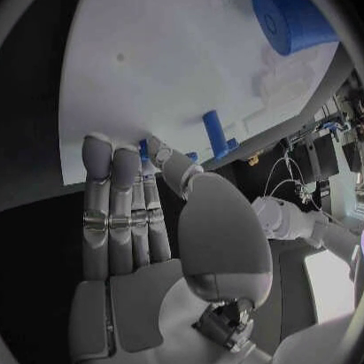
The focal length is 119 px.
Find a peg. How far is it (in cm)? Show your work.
Location: (215, 126)
Opposite edges: (208, 112), (222, 156)
Apparent size = √((222 − 208)² + (156 − 112)²) = 46 px
Physical size ≈ 4.3 cm
Distance = focal length × physical size / apparent size = 119 × 4.3 / 46 = 11.1 cm
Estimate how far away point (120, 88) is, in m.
0.064
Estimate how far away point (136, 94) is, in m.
0.073
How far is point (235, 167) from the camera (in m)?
2.755
